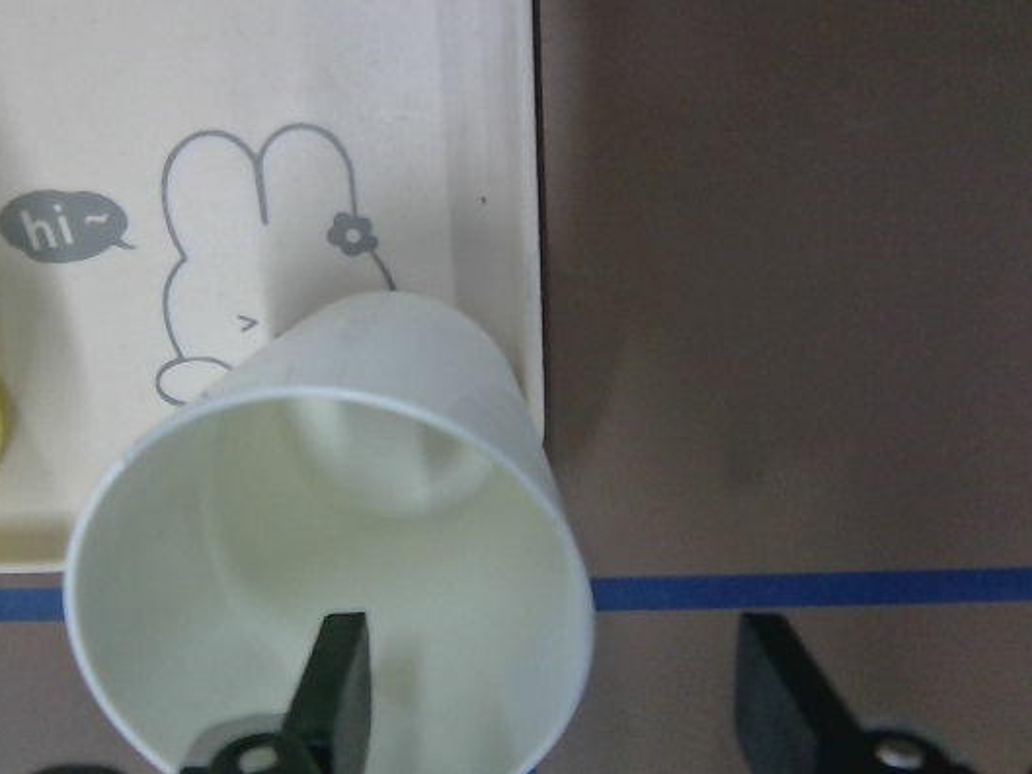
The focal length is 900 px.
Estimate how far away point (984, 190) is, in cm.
19.5
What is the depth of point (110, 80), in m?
0.188
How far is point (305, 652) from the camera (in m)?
0.172
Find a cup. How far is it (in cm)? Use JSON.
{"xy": [361, 468], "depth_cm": 21.2}
